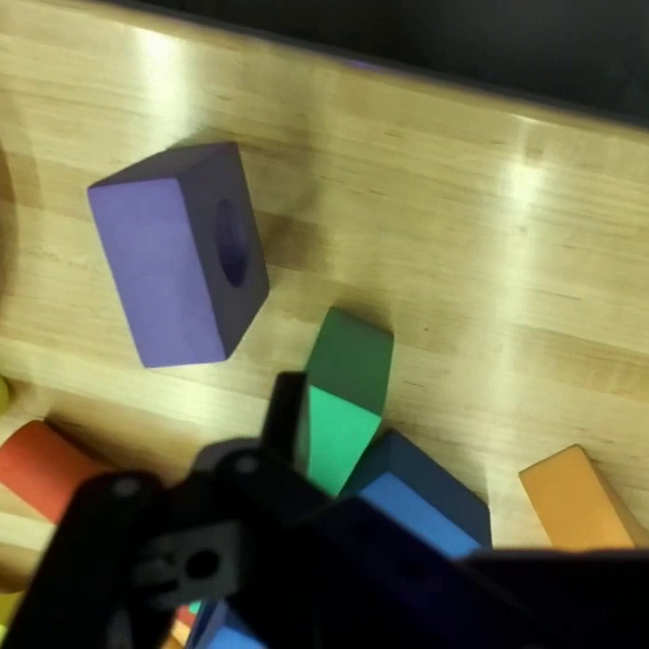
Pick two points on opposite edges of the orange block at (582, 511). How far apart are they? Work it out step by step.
True span ≈ 4.3 cm
Edge pixels: (547, 538), (613, 489)
Apparent span = √((613 - 547)² + (538 - 489)²) = 82 px
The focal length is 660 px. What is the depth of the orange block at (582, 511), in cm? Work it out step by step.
Distance from the camera = focal length · true span / apparent span = 660 · 4.3 / 82 = 34.6 cm
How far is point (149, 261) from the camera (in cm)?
24.7
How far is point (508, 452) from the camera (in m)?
0.356
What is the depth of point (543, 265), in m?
0.309
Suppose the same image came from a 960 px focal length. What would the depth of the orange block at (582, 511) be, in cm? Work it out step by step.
Distance from the camera = focal length · true span / apparent span = 960 · 4.3 / 82 = 50.3 cm
